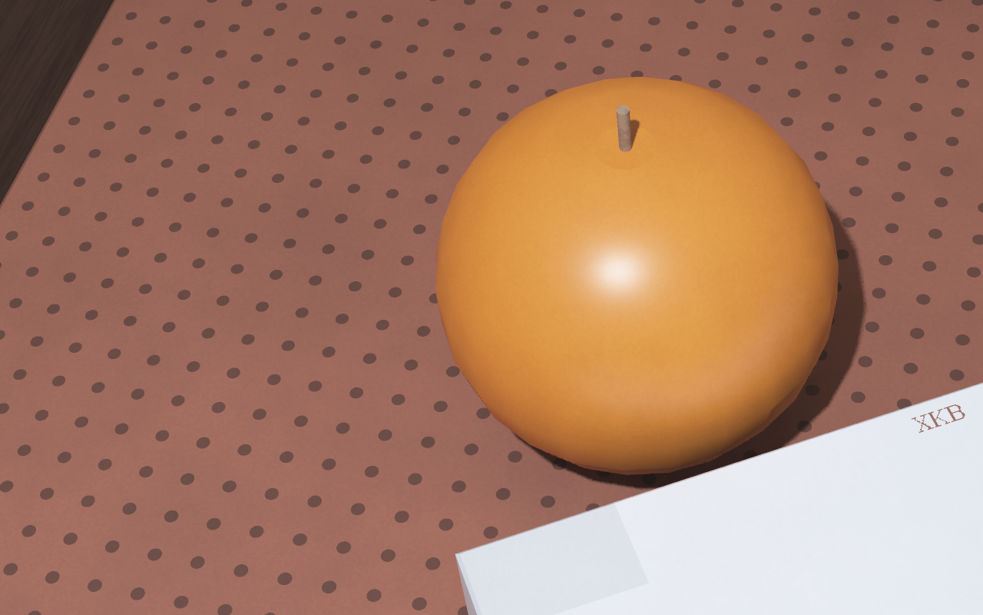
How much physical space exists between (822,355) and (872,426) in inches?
2.38

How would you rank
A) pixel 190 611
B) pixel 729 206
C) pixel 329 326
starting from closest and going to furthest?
pixel 729 206, pixel 190 611, pixel 329 326

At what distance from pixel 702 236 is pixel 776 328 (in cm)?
2.4

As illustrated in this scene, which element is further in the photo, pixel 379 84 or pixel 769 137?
pixel 379 84

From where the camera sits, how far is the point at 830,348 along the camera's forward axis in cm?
45.3

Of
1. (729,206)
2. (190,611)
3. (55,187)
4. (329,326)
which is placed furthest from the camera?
(55,187)

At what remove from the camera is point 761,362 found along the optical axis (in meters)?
0.392

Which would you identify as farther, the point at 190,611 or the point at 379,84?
the point at 379,84

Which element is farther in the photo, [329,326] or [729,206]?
[329,326]

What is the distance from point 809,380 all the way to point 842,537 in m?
0.075

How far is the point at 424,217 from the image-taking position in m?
0.491

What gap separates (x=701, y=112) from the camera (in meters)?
0.401

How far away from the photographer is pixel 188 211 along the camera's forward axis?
0.500 m

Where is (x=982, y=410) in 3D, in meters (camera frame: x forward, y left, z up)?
(0.392, -0.094, -0.020)

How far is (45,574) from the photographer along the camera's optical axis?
43.7 centimetres

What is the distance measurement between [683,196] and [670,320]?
0.024 metres

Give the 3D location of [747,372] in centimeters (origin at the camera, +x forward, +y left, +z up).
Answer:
(39.2, -4.9, -1.2)

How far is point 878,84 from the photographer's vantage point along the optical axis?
1.650 feet

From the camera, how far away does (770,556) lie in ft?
1.236

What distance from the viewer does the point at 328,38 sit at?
53.5 cm

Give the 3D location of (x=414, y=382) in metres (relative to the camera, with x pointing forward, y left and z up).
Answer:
(0.459, 0.017, -0.017)

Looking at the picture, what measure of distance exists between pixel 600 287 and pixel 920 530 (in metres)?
0.074

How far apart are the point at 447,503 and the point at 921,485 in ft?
0.346
